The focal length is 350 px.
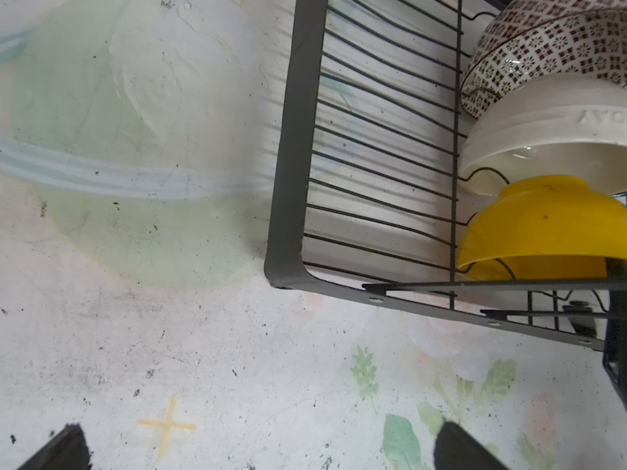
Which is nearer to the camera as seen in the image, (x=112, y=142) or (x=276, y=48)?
(x=112, y=142)

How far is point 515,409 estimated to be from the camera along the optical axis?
33.8 centimetres

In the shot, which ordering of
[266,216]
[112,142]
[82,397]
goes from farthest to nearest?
[266,216], [112,142], [82,397]

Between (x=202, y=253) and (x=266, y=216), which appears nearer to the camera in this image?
(x=202, y=253)

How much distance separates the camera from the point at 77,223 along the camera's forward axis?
0.182 m

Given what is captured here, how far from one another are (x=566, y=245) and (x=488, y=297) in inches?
4.64

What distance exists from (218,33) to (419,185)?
0.631 feet

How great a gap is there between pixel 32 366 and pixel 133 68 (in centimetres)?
17.0

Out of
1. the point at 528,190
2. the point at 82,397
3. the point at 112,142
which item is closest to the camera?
the point at 82,397

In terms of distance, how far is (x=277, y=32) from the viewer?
0.267 m

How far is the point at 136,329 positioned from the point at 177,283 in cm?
3.3

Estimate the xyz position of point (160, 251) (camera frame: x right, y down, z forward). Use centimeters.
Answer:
(-9.3, 0.9, 20.3)

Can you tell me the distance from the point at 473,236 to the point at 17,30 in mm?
312

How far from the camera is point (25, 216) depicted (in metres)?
0.170

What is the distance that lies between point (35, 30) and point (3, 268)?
128 millimetres

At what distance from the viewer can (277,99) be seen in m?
0.259

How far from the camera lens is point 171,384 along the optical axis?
7.70 inches

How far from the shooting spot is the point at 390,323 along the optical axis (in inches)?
11.10

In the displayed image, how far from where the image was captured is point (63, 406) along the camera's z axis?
0.548ft

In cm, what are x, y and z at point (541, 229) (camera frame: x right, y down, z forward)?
(13.5, -0.3, 23.8)

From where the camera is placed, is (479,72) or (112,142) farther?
(479,72)

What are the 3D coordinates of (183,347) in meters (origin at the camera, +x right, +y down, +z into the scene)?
(-0.079, 0.063, 0.202)

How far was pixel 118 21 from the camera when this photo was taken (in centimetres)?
20.9
